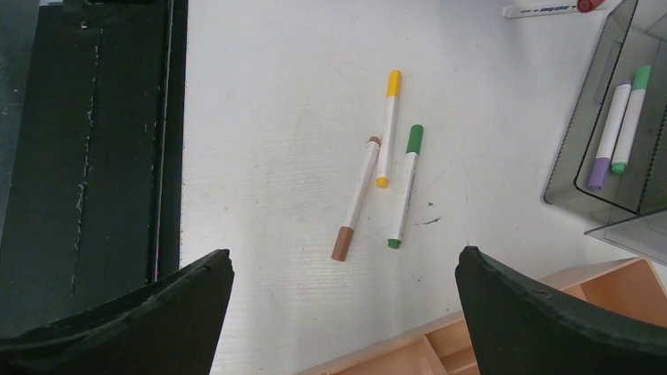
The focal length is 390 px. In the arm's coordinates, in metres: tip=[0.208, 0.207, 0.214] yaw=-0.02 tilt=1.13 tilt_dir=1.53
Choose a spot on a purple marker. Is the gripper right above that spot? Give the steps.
Purple marker: pixel (601, 168)
Going straight down, the gripper lands at: (337, 288)
Offset right in the image ≈ 0.250 m
Offset up in the image ≈ 0.109 m
Image right, in the arm's axes = (cos(yaw), sin(yaw)) = (cos(-0.02), sin(-0.02)) = (1.000, -0.020)
Image up, in the arm's axes = (-sin(yaw), cos(yaw)) = (0.020, 1.000)
Move = offset right · image right + offset up · image up = 0.250 · (1.000, -0.020) + 0.109 · (0.020, 1.000) = (0.252, 0.104) m
Goal = tip + move = (0.208, 0.207) + (0.252, 0.104) = (0.460, 0.311) m
Distance to move = √(0.252² + 0.104²) = 0.273 m
Lined up (within 0.02 m)? 0.273 ≥ 0.02, so no
